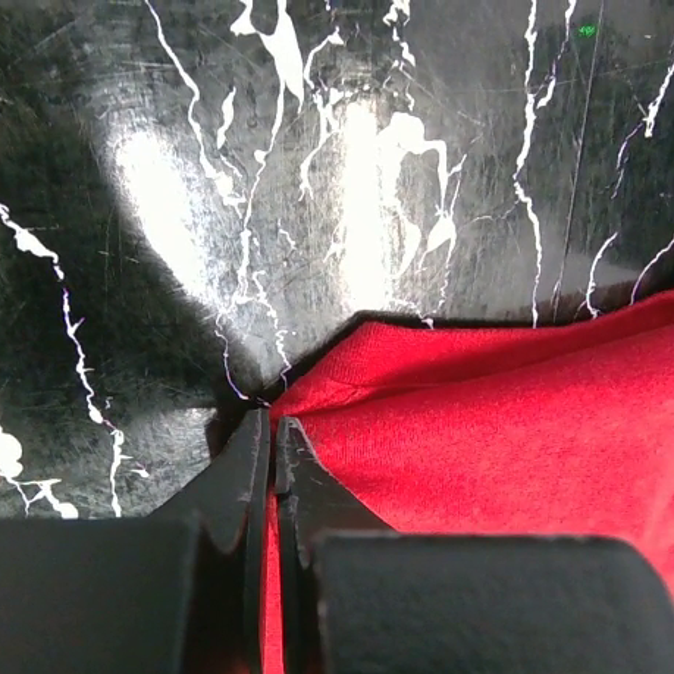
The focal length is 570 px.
Moving straight along its axis, the tool tip reaches the level of the red cloth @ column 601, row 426 after 2.0 centimetres.
The left/right displacement of the red cloth relative to the tool tip is 10.4 centimetres to the right.
